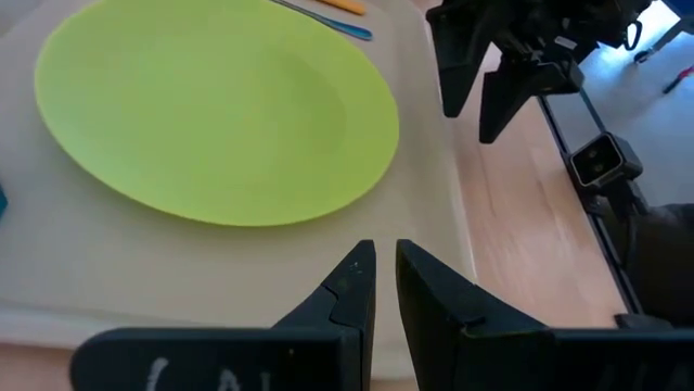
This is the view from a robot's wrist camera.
<question>For this image, determine the depth of pixel [130, 28]. Give it in millimetres. No need to be exact.</question>
<answer>roughly 273 mm</answer>
<question>Let me know whether pixel [441, 300] is farther from the camera than 30 mm.</question>
<answer>yes</answer>
<question>Give an estimate of the distance between pixel [12, 191] and pixel [441, 300]. Give it in millimetres. No need to be exact.</question>
<answer>roughly 240 mm</answer>
<question>What's the camera depth reading for pixel [526, 171]? Give it in millimetres. No need to be exact.</question>
<answer>roughly 368 mm</answer>
